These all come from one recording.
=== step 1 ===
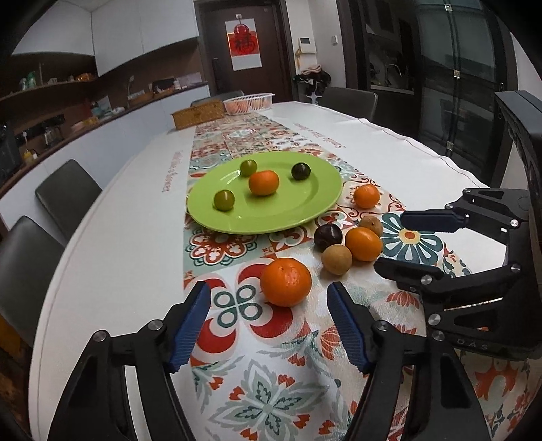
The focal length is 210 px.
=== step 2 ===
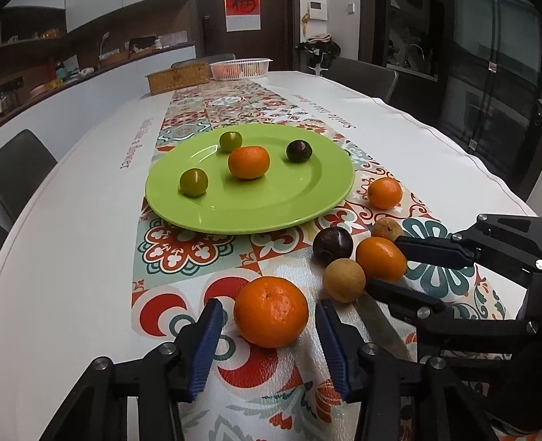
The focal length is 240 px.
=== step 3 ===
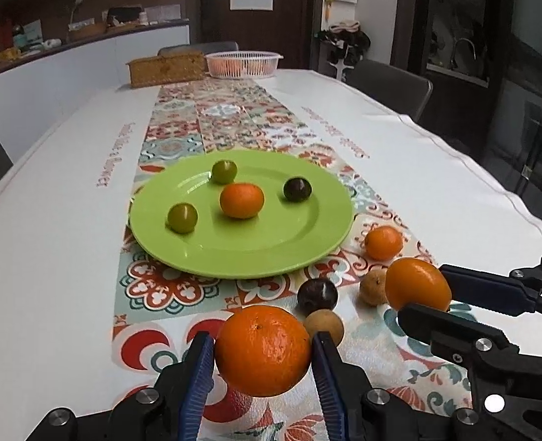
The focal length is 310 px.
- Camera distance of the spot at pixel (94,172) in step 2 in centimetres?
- The depth is 31.2 cm.
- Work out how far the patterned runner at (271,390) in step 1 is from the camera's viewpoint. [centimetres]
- That's 11.5 cm.
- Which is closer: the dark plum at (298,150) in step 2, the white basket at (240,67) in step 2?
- Pretty sure it's the dark plum.
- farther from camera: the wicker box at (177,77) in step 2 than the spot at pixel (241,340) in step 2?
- yes
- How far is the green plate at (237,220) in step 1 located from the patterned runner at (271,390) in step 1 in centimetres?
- Roughly 17.8 cm.
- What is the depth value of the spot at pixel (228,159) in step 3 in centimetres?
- The camera is 37.8 cm from the spot at pixel (228,159) in step 3.
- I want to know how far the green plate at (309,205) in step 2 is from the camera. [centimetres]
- Maybe 19.0 cm.
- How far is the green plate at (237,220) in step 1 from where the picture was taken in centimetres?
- It's 23.7 cm away.
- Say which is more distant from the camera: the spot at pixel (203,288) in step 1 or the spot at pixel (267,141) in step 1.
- The spot at pixel (267,141) in step 1 lies farther out.
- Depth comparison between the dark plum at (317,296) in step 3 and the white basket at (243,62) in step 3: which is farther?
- I think the white basket.
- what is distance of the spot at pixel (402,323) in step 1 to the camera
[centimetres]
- 13.3 cm or so.
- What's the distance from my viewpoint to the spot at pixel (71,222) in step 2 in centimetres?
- Somewhere near 21.8 cm.
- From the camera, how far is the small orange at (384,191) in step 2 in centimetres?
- 20.0 cm from the camera.
